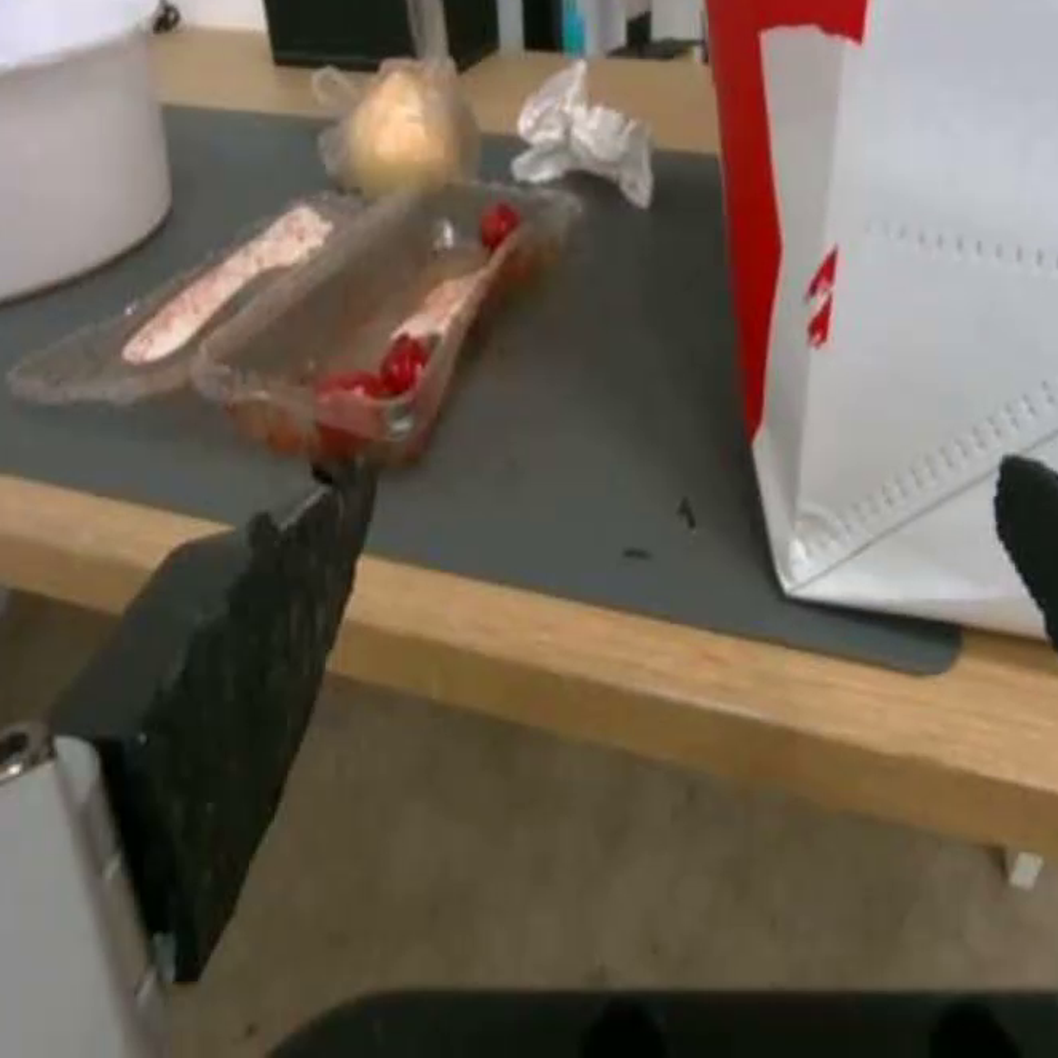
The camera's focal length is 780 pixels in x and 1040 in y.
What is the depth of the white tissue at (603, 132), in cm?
54.5
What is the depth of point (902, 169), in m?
0.206
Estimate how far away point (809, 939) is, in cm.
100.5
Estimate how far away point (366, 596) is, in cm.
27.8
